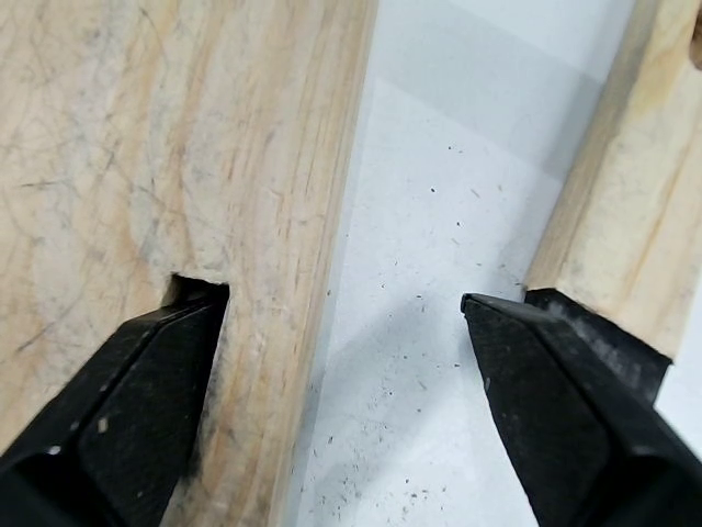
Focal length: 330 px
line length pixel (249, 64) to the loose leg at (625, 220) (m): 0.11
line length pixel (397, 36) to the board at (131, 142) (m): 0.10
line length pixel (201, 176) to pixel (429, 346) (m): 0.08
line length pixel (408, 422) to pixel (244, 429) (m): 0.05
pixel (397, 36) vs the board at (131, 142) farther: pixel (397, 36)
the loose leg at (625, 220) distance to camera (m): 0.09
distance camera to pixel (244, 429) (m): 0.08
